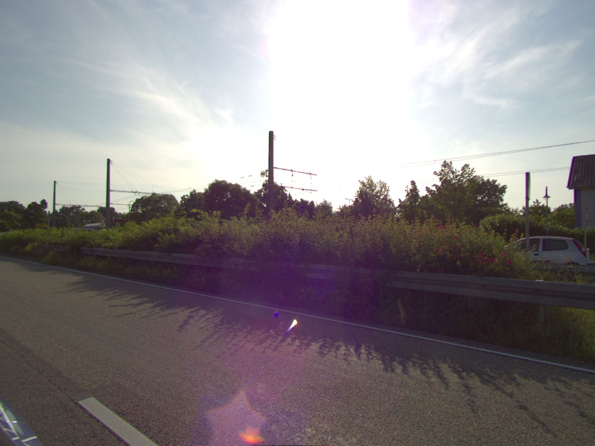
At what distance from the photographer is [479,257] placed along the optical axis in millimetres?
5904

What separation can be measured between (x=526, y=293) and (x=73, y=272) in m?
13.7

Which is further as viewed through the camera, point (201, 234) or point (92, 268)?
point (92, 268)

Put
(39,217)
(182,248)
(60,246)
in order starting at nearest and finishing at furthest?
(182,248) < (60,246) < (39,217)

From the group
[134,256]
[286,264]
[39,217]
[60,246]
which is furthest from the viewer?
[39,217]

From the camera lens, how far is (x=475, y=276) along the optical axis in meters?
5.44

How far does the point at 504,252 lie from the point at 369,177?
193 feet

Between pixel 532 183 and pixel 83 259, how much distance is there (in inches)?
586

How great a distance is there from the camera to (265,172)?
3138 centimetres

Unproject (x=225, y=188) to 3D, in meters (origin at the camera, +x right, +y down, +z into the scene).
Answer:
(-10.13, -4.68, 51.82)

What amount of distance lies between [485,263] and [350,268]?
2207 millimetres

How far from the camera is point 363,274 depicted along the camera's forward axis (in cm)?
671

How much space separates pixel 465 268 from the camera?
592 cm

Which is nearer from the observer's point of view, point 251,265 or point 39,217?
point 251,265

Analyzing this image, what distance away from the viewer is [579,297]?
15.3ft

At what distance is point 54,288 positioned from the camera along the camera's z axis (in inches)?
372

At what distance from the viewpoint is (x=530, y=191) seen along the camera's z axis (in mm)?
7689

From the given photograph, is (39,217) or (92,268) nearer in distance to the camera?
(92,268)

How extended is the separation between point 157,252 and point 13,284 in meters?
3.83

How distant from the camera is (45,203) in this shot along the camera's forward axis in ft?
224

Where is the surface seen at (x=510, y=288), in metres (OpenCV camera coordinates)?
(2.96, 0.89, 5.20)

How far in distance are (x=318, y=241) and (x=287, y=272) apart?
911 mm

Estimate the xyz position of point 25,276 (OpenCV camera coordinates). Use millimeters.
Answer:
(-8878, 1699, 12011)
